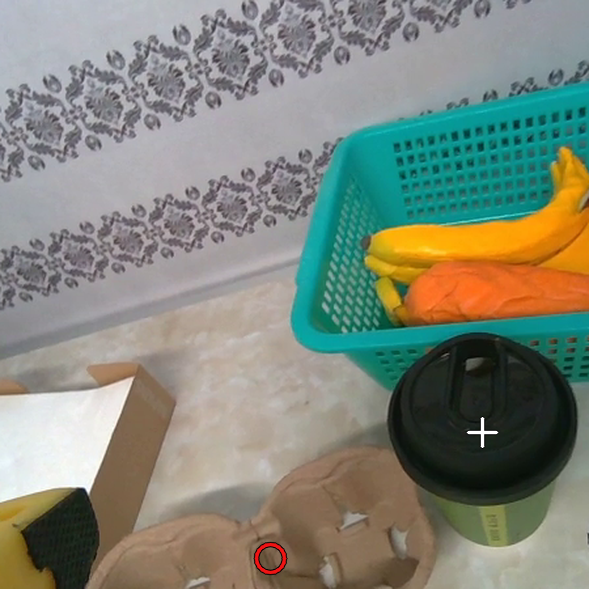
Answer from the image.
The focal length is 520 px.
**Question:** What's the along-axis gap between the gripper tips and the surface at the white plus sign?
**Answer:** 11.5cm

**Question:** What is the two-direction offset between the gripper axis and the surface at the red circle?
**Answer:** left by 4.3cm, down by 19.1cm

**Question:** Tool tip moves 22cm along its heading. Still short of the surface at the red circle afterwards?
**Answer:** no

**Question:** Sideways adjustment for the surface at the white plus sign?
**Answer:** right by 6.2cm

